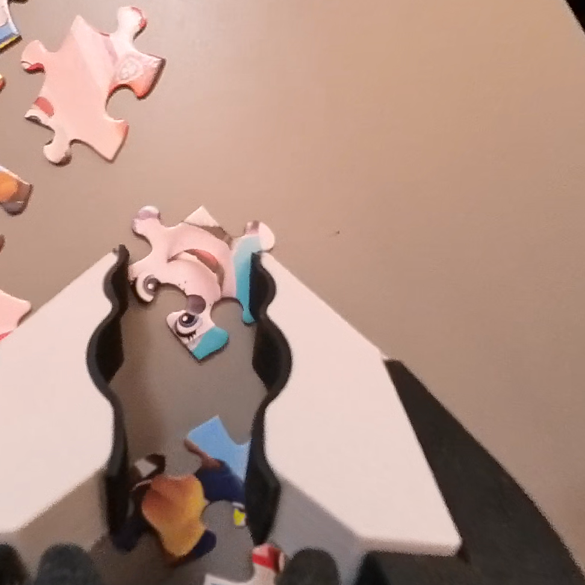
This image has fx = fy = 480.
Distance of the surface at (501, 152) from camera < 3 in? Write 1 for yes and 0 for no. 0
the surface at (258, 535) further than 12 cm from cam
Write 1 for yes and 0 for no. 0
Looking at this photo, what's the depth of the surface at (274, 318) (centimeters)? It's about 10.4 cm away.
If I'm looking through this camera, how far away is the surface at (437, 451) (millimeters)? Around 80 mm.
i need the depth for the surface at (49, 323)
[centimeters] Looks like 9.2 cm.
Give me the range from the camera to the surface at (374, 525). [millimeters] 67 mm or so.
